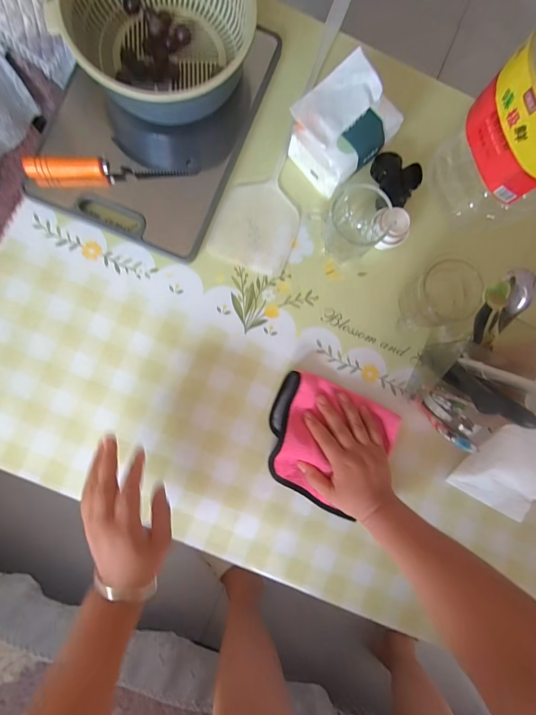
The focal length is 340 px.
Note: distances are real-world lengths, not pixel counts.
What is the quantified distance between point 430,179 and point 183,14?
412mm

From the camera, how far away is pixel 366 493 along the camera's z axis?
428 mm

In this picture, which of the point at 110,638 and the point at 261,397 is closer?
the point at 110,638

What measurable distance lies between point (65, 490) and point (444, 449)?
0.52 m

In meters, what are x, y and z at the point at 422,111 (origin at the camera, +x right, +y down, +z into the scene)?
(0.231, -0.367, 0.511)

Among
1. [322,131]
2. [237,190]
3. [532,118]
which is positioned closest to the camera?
[532,118]

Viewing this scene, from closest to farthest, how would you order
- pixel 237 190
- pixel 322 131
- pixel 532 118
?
pixel 532 118
pixel 322 131
pixel 237 190

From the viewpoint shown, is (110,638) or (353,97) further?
(353,97)

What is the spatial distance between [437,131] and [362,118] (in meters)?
0.16

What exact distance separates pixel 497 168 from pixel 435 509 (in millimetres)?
436

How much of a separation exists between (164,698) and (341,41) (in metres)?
1.19

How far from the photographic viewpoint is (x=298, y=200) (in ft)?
1.60

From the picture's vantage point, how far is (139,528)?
0.35 meters

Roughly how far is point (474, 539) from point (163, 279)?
1.871ft

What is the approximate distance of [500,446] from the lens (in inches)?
18.24

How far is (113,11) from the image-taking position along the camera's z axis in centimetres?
47.0

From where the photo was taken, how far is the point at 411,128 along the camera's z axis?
0.52 meters

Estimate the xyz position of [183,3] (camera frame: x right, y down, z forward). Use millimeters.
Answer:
(-116, -485, 471)

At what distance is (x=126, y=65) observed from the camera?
1.517 feet

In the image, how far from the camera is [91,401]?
457 millimetres

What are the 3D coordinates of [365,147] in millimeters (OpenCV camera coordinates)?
(126, -273, 446)

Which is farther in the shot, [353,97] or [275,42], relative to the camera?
[275,42]

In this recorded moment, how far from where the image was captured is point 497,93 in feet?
1.16
